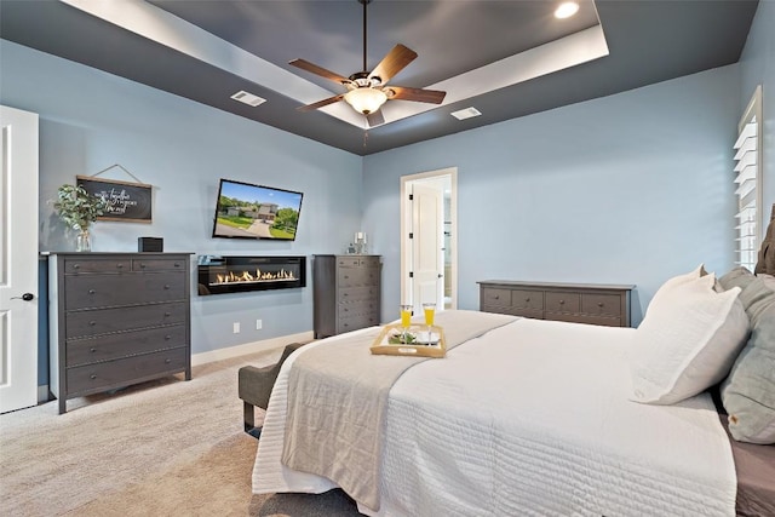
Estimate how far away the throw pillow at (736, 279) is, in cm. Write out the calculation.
Edge pixels: (718, 278), (754, 278)
Physical size ≈ 15.8 cm
Size in pixels = 754 - 718 = 36 px
Focal length ≈ 370 px
Distance from the camera = focal length × physical size / size in pixels = 370 × 15.8 / 36 = 162.4 cm
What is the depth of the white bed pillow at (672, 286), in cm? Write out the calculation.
Edge pixels: (645, 311), (706, 270)
Physical size ≈ 35.3 cm
Size in pixels = √((706 - 645)² + (311 - 270)²) = 73 px
Distance from the camera = focal length × physical size / size in pixels = 370 × 35.3 / 73 = 178.9 cm
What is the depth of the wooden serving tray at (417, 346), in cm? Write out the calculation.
Edge pixels: (370, 347), (446, 351)
Physical size ≈ 36.8 cm
Size in pixels = √((446 - 370)² + (351 - 347)²) = 76 px
Distance from the camera = focal length × physical size / size in pixels = 370 × 36.8 / 76 = 179.2 cm
